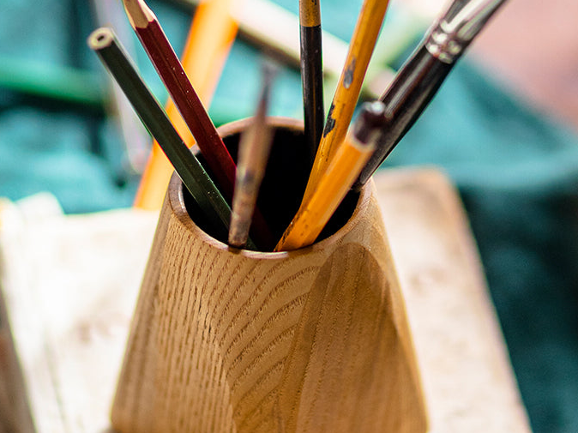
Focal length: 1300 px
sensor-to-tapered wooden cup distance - 324 mm
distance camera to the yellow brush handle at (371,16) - 301 mm
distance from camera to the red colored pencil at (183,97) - 318 mm
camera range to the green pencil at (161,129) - 313 mm
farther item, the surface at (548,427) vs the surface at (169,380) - the surface at (548,427)
